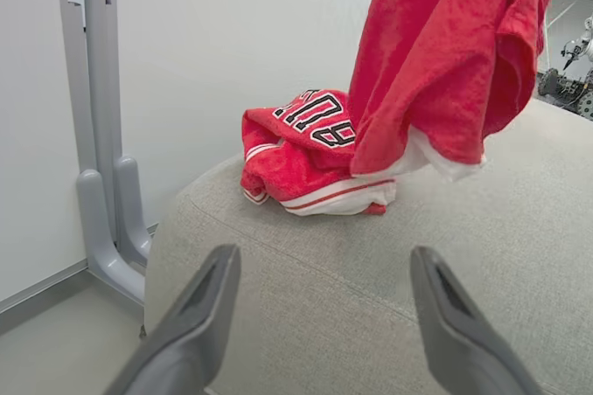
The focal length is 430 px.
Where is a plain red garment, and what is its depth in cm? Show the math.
Pixel: (298, 136)
Edge pixels: (316, 90), (319, 213)
Apparent size = √((319 − 316)² + (213 − 90)²) = 123 px
True size ≈ 12.8 cm
Distance from the camera = focal length × true size ÷ apparent size = 430 × 12.8 ÷ 123 = 44.7 cm
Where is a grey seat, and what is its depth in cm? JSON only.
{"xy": [325, 383], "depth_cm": 40.2}
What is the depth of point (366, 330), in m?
0.380
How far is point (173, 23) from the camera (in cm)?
67.4
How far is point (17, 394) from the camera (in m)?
0.573
